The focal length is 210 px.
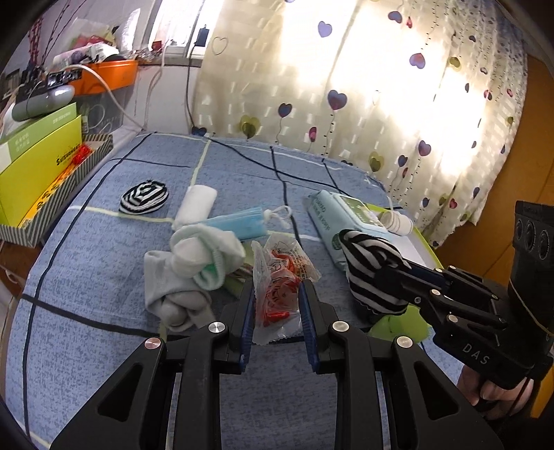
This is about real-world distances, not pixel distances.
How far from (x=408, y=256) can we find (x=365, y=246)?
0.336m

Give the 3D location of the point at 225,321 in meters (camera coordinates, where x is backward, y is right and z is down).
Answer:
(-0.084, -0.021, 0.039)

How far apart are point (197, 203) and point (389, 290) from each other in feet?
0.830

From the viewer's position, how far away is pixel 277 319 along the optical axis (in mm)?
119

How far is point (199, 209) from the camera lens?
0.273m

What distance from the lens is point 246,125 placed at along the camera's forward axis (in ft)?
1.780

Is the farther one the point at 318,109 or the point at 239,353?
the point at 318,109

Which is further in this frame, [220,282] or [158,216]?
[158,216]

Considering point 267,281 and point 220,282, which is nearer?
point 267,281

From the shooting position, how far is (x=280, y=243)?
0.484ft

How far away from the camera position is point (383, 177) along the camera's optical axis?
27.66 inches

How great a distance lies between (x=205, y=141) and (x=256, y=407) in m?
0.543

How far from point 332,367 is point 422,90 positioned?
2.609ft

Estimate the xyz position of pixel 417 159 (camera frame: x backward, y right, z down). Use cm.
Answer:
(-70.1, 59.1, -30.1)

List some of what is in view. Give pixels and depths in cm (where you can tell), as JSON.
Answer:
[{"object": "blue bed", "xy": [104, 277], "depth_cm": 16.8}, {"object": "crinkly clear packet", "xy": [277, 294]}]

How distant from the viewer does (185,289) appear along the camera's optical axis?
0.535 ft

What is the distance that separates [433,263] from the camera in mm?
369

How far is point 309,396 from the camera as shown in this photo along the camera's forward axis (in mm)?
154
